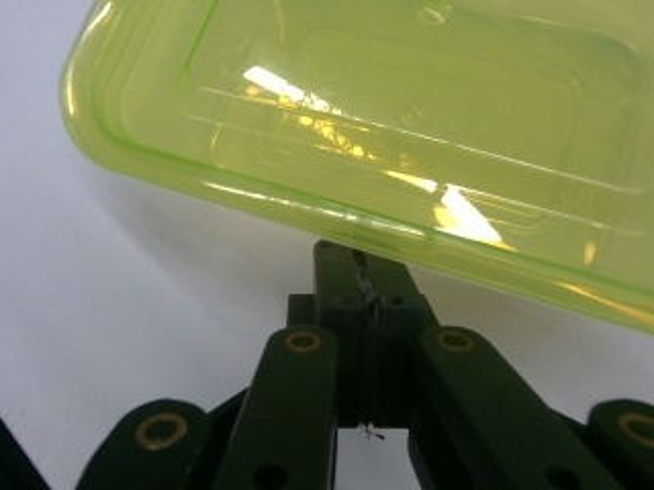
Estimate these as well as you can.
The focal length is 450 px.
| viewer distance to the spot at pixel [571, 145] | 0.131 metres |
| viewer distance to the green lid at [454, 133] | 0.137 metres |
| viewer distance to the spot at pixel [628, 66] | 0.136 metres |
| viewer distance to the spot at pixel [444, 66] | 0.145 metres |
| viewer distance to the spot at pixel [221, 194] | 0.132 metres |
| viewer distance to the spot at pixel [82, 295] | 0.141 metres |
